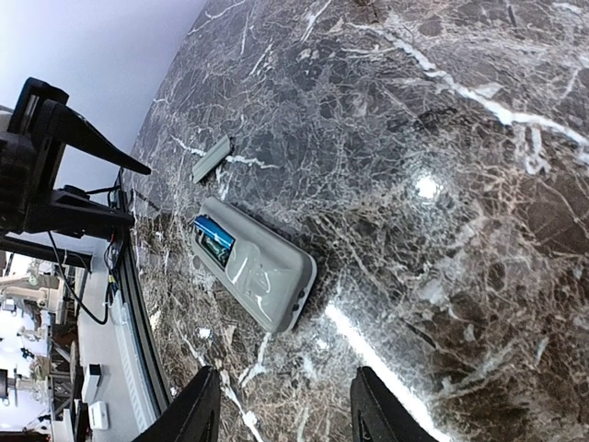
What's the depth to pixel (x=405, y=403)? Use a full sentence. Answer: The photo places pixel (x=405, y=403) at a depth of 11.6 cm.
Check which of pixel (x=99, y=351) and pixel (x=483, y=273) is farther from the camera. Use a full sentence. Answer: Of pixel (x=99, y=351) and pixel (x=483, y=273), the one with the larger depth is pixel (x=99, y=351).
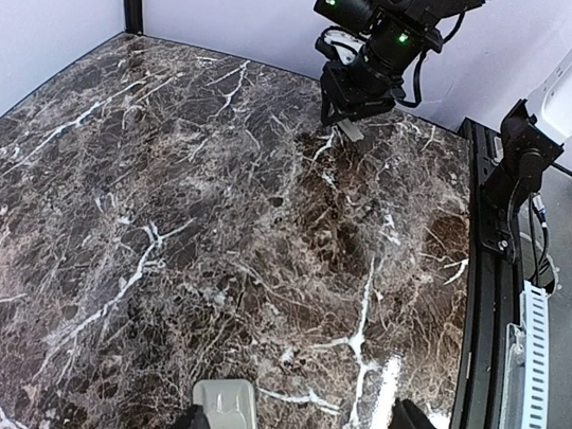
What's the depth to pixel (x=499, y=10)? Use a full sentence. Answer: The photo places pixel (x=499, y=10) at a depth of 45.9 cm.
Check which of pixel (x=185, y=226) and pixel (x=436, y=382) is farther from the camera. Use a full sentence. Answer: Of pixel (x=185, y=226) and pixel (x=436, y=382), the one with the larger depth is pixel (x=185, y=226).
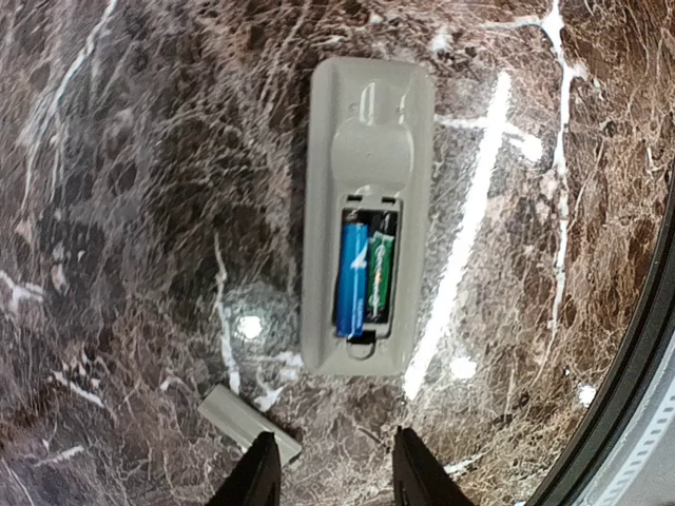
What's the depth to pixel (x=427, y=71)? Use a full sentence. Answer: The photo places pixel (x=427, y=71) at a depth of 14.1 cm.
Check which of pixel (x=196, y=161) and pixel (x=304, y=413) is farther from the camera. Use a full sentence. Answer: Of pixel (x=196, y=161) and pixel (x=304, y=413), the one with the larger depth is pixel (x=304, y=413).
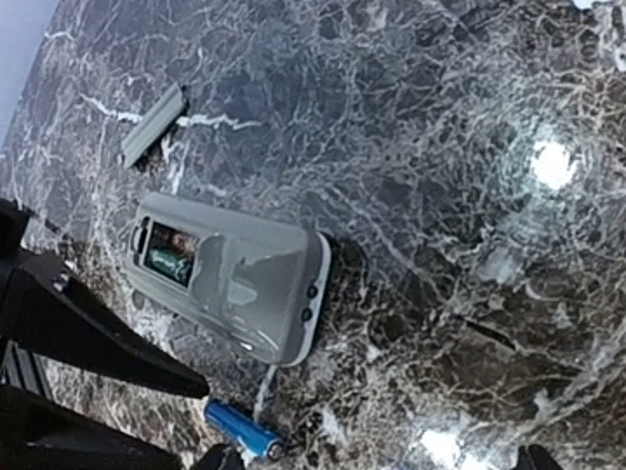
What's the depth to pixel (x=472, y=249)? Use a full sentence. Answer: The photo places pixel (x=472, y=249) at a depth of 16.8 cm.
Check which of pixel (x=91, y=33) and pixel (x=11, y=112) is farther from the camera. Use a full sentence. Answer: Of pixel (x=91, y=33) and pixel (x=11, y=112), the one with the larger depth is pixel (x=11, y=112).
